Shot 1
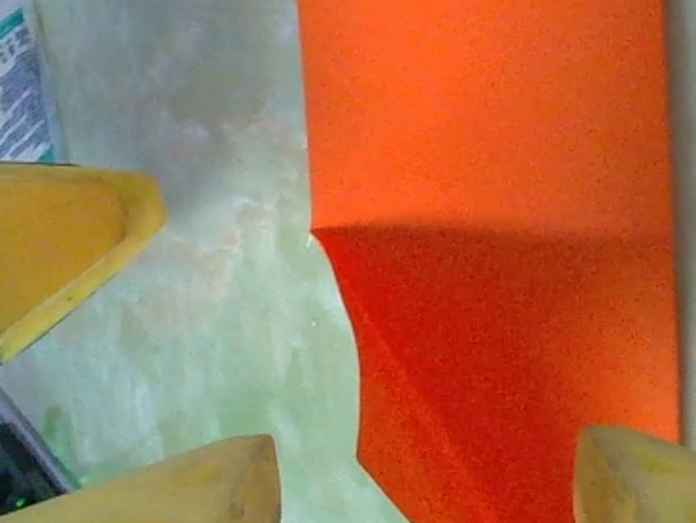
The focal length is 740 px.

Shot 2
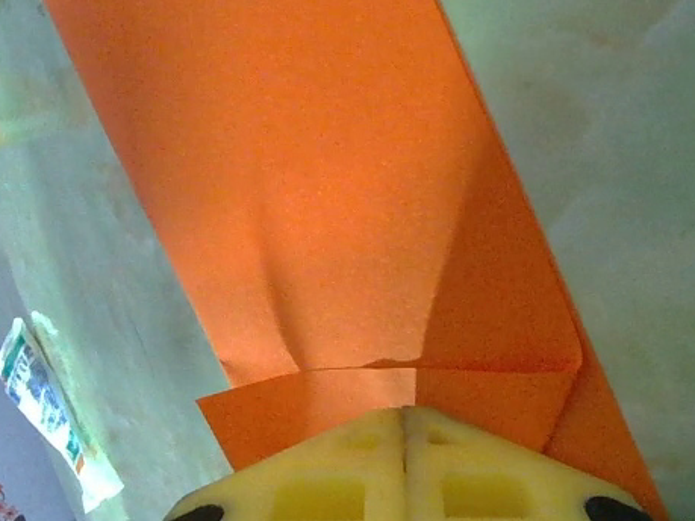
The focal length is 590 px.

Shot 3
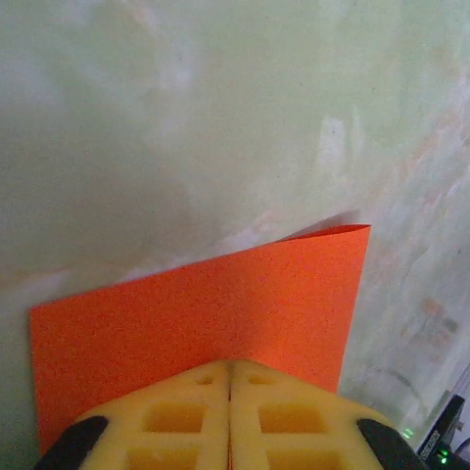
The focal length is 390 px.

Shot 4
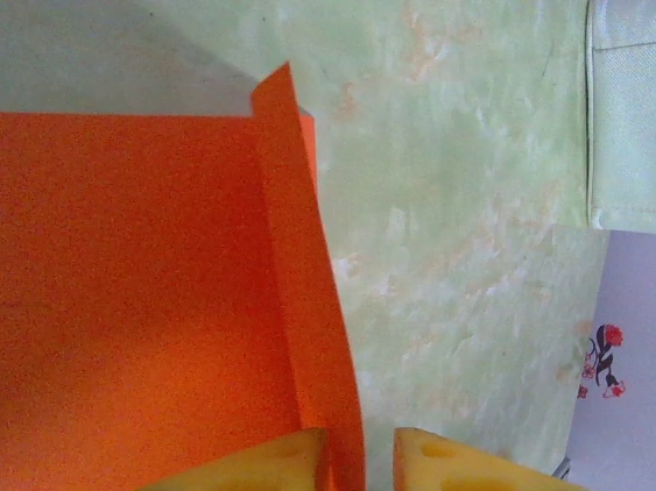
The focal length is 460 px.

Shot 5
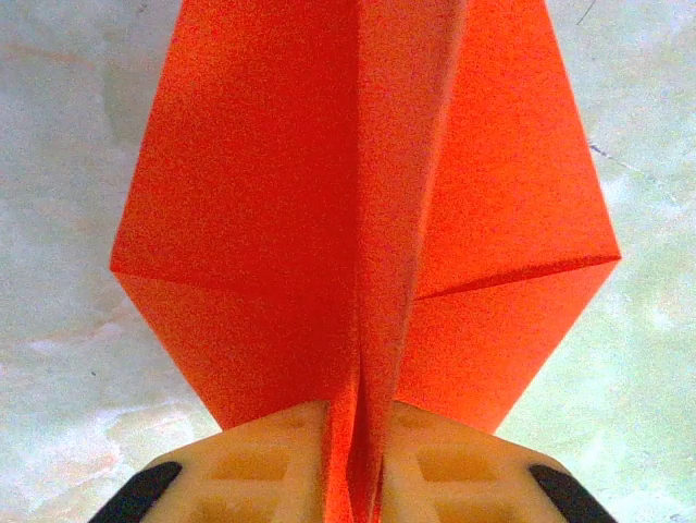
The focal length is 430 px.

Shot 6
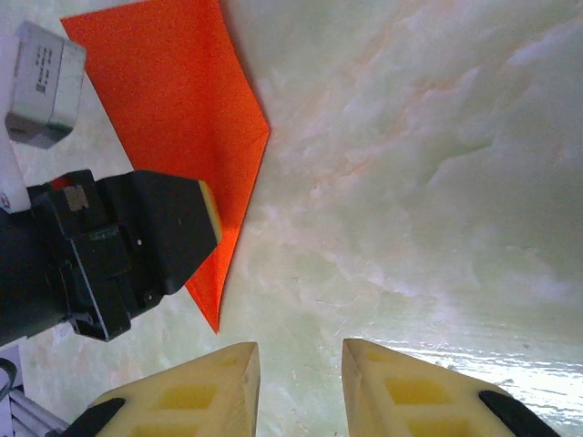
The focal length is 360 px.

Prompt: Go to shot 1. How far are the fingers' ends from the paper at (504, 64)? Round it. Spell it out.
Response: eight centimetres

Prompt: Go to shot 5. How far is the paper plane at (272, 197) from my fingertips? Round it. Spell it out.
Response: five centimetres

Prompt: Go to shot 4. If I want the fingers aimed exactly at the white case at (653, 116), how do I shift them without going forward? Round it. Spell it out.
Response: right by twenty-three centimetres and up by one centimetre

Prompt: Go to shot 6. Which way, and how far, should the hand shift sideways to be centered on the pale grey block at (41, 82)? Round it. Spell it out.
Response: left by eleven centimetres

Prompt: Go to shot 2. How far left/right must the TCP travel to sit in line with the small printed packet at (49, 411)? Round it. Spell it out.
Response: left by twenty-two centimetres

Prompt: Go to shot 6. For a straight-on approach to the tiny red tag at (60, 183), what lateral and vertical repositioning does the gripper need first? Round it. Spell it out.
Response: left by ten centimetres and up by three centimetres

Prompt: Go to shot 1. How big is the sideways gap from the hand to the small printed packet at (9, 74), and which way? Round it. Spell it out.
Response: left by nineteen centimetres

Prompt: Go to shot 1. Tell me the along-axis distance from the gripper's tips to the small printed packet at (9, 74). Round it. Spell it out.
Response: twenty-seven centimetres

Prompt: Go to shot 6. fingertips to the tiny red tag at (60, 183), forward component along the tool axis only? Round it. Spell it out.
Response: seven centimetres

